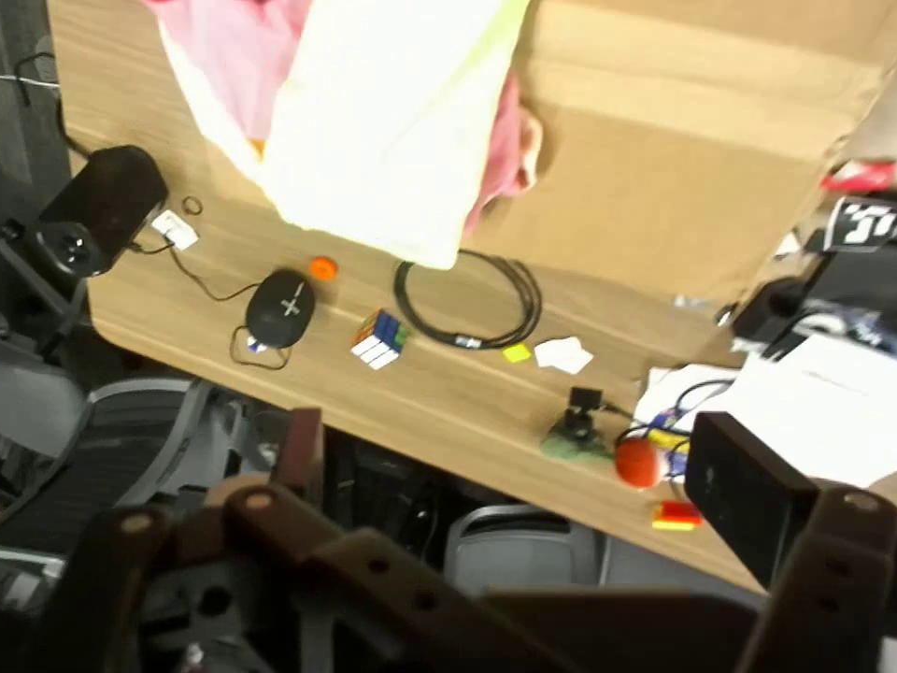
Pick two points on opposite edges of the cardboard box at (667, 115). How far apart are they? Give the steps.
True size ≈ 21.4 cm
Edge pixels: (522, 80), (834, 157)
Apparent size = √((834 - 522)² + (157 - 80)²) = 321 px
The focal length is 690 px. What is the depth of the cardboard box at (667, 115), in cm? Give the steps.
Distance from the camera = focal length × true size / apparent size = 690 × 21.4 / 321 = 46.0 cm
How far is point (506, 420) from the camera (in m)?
1.260
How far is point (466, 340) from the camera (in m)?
1.110
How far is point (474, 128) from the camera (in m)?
0.457
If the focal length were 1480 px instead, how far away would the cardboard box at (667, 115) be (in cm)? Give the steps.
Distance from the camera = focal length × true size / apparent size = 1480 × 21.4 / 321 = 98.7 cm
